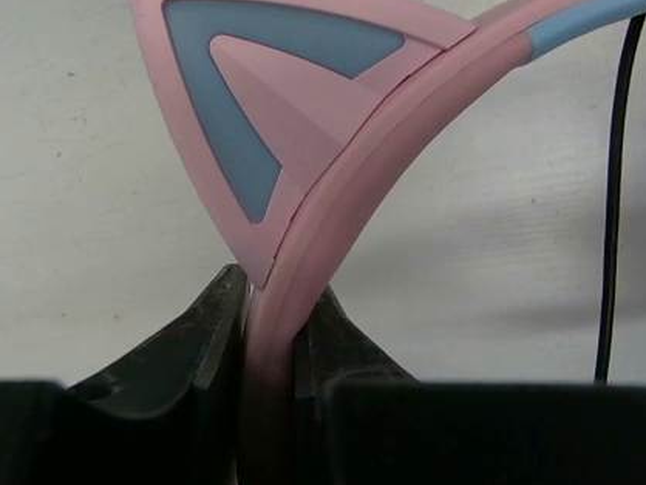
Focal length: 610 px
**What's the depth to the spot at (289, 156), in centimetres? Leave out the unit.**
9.8

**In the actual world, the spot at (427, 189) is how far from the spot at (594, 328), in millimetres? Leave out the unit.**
98

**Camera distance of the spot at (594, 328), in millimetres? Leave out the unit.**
281

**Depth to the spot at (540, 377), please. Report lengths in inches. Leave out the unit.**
11.5

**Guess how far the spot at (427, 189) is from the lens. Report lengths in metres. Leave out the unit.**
0.278

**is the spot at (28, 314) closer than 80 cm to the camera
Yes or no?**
yes

